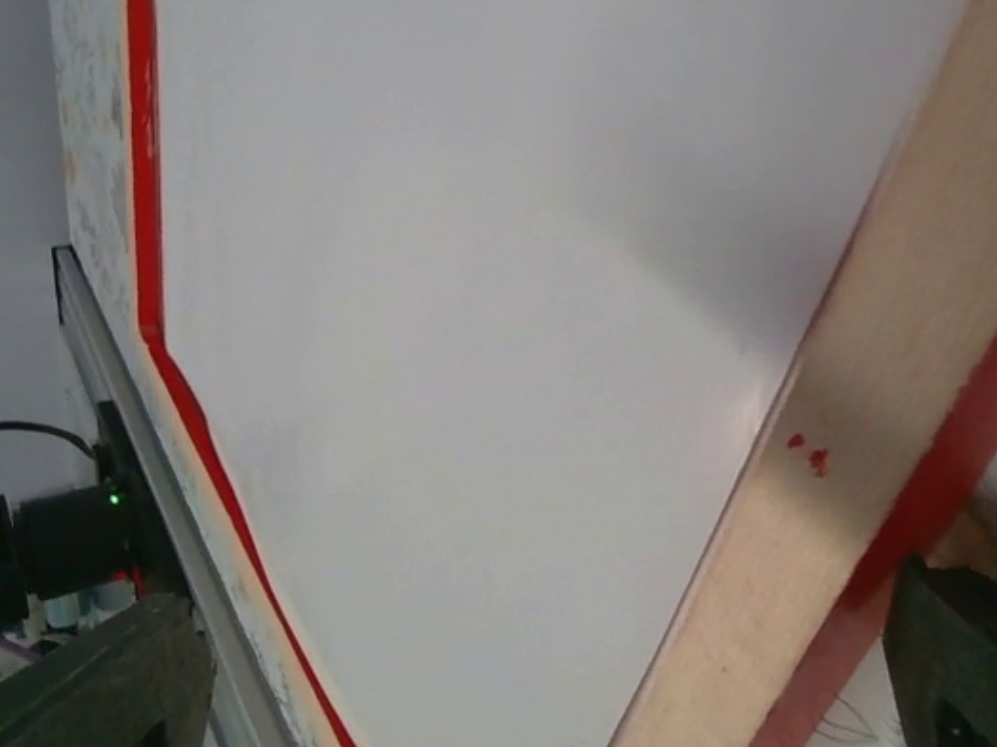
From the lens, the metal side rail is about 38.5 cm away.
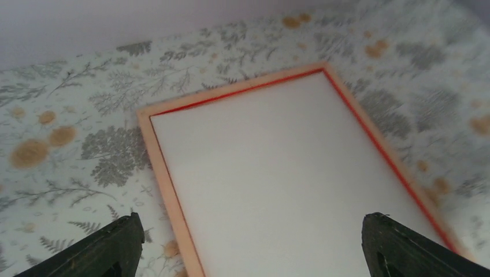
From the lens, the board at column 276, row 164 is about 36.5 cm away.
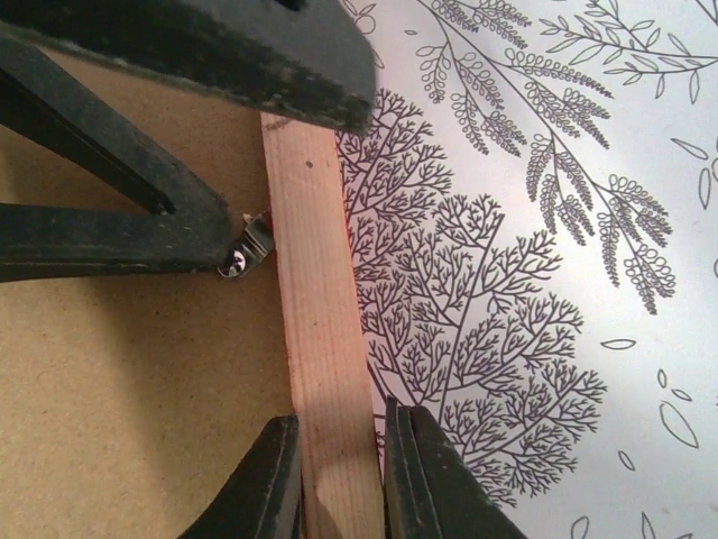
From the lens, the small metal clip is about 10.7 cm away.
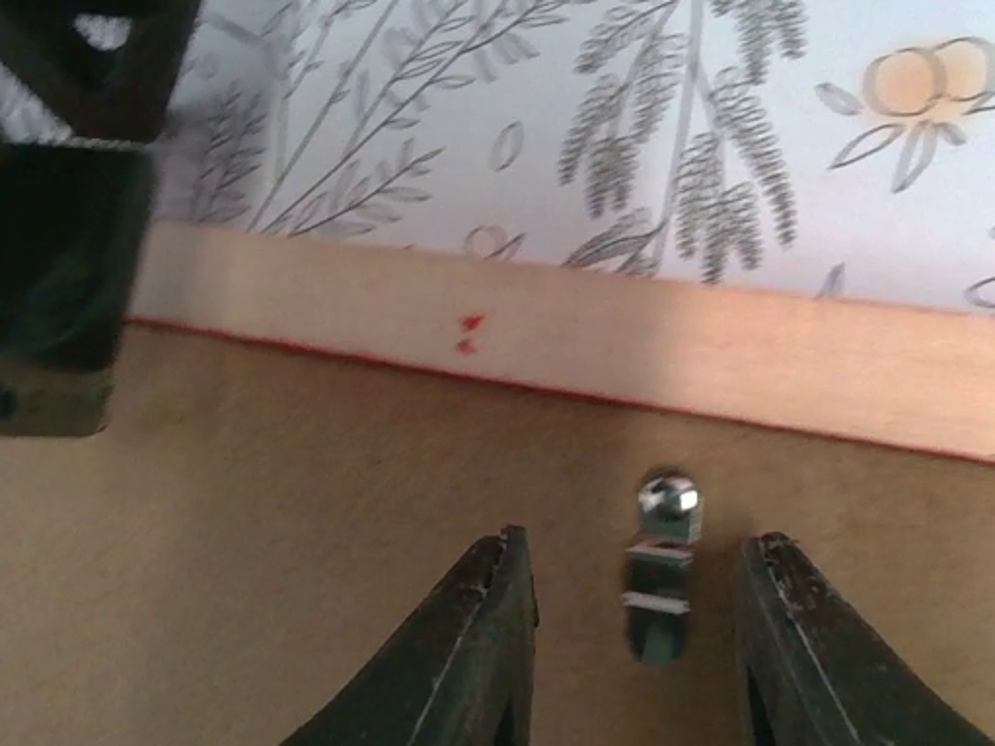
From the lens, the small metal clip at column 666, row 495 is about 10.4 cm away.
